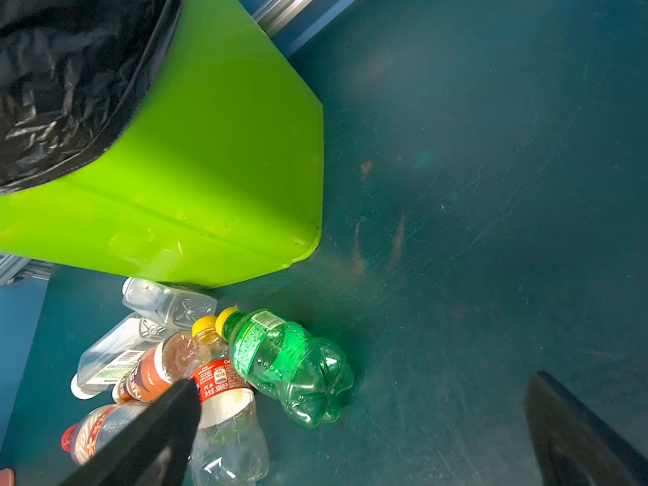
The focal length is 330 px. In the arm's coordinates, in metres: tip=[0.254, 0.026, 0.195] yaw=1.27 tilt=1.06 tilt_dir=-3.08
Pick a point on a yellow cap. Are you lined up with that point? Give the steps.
Yellow cap: pixel (227, 313)
Where the gripper would land if lowered vertically: (487, 392)
Error right in the image ≈ -0.245 m
Error up in the image ≈ 0.071 m
Image right, in the arm's axes = (cos(yaw), sin(yaw)) = (cos(1.27), sin(1.27)) = (0.296, 0.955)
Image up, in the arm's axes = (-sin(yaw), cos(yaw)) = (-0.955, 0.296)
Move = error right · image right + error up · image up = -0.245 · (0.296, 0.955) + 0.071 · (-0.955, 0.296) = (-0.140, -0.213) m
New position = tip + move = (0.254, 0.026) + (-0.140, -0.213) = (0.114, -0.187) m
Length of the move = √((-0.140)² + (-0.213)²) = 0.255 m
Lined up (within 0.02 m)? 0.255 ≥ 0.02, so no
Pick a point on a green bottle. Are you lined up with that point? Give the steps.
Green bottle: pixel (292, 364)
Where the gripper would land if lowered vertically: (487, 392)
Error right in the image ≈ -0.136 m
Error up in the image ≈ 0.019 m
Image right, in the arm's axes = (cos(yaw), sin(yaw)) = (cos(1.27), sin(1.27)) = (0.296, 0.955)
Image up, in the arm's axes = (-sin(yaw), cos(yaw)) = (-0.955, 0.296)
Move = error right · image right + error up · image up = -0.136 · (0.296, 0.955) + 0.019 · (-0.955, 0.296) = (-0.058, -0.124) m
New position = tip + move = (0.254, 0.026) + (-0.058, -0.124) = (0.196, -0.098) m
Length of the move = √((-0.058)² + (-0.124)²) = 0.137 m
Lined up (within 0.02 m)? 0.137 ≥ 0.02, so no
